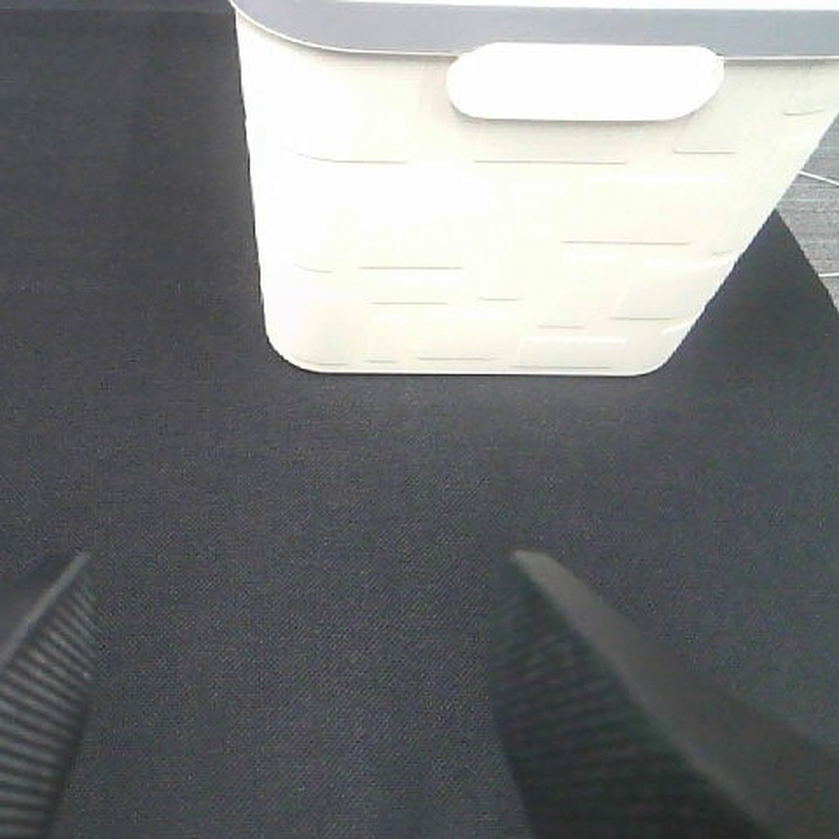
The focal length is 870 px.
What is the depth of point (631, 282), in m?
0.392
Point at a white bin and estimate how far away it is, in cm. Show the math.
Position in the image: (504, 228)
Opposite edges: (252, 187), (787, 187)
Size in pixels = 787 - 252 = 535 px
Physical size ≈ 21.3 cm
Distance from the camera = focal length · physical size / size in pixels = 870 · 21.3 / 535 = 34.6 cm
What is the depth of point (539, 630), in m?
0.108
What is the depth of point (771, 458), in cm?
42.2
